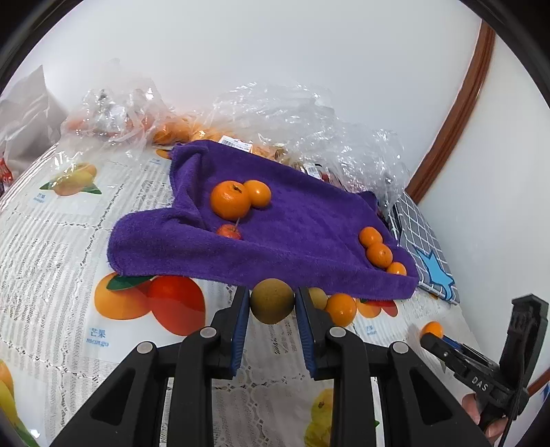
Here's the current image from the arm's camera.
In this image, the depth of the purple towel is roughly 0.253 meters.
The yellow-green fruit located at (x=272, y=297) measures 0.026 meters across.
The yellow-green fruit located at (x=272, y=297) sits 0.115 meters from the camera.
